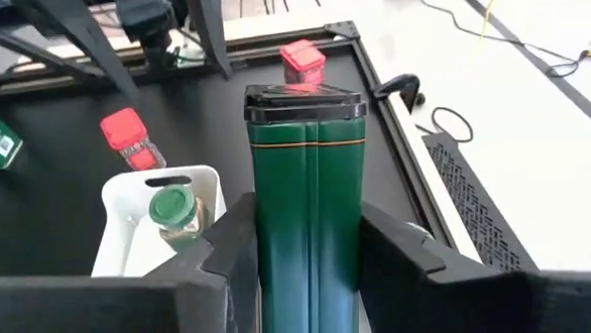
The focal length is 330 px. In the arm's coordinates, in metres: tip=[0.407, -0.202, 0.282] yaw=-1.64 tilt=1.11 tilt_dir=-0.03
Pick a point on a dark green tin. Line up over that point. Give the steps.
Dark green tin: at (306, 188)
Where the gripper would land: (303, 207)
Gap right in the image ≈ 0.000 m
Gap up in the image ≈ -0.010 m (measured in the arm's xy plane; from this camera angle, the point appears above the landing spot)
Image right, in the arm's axes = (cos(yaw), sin(yaw)) = (cos(-1.64), sin(-1.64)) = (-0.069, -0.998)
Image up, in the arm's axes = (-sin(yaw), cos(yaw)) = (0.998, -0.069)
Move = gap right × image right + gap up × image up = 0.000 × (-0.069, -0.998) + (-0.010) × (0.998, -0.069) = (-0.010, 0.001) m
New position = tip + move = (0.407, -0.202) + (-0.010, 0.001) = (0.397, -0.201) m
Length of the move = √((-0.010)² + 0.001²) = 0.010 m
Already lined up (within 0.02 m)? 0.010 < 0.02, so yes
